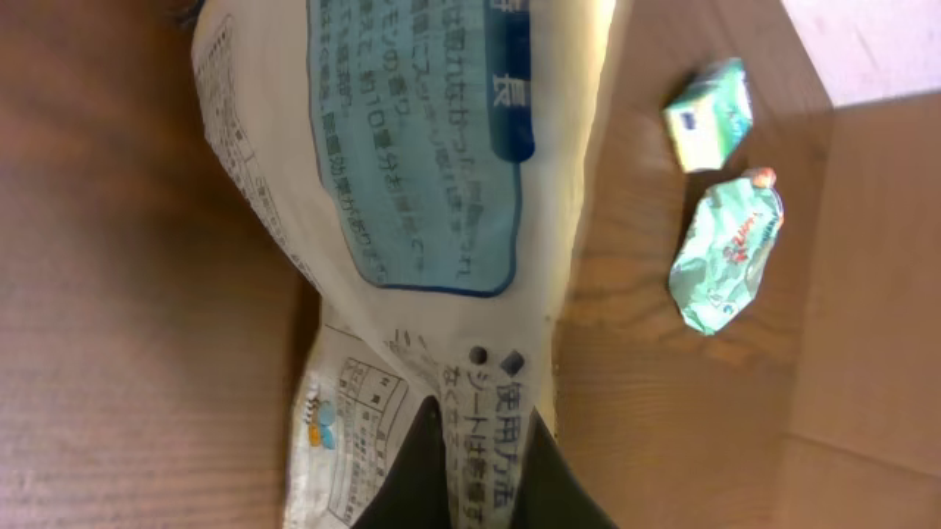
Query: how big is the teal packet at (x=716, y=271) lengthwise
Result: 124mm.
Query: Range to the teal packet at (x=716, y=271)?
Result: 343mm.
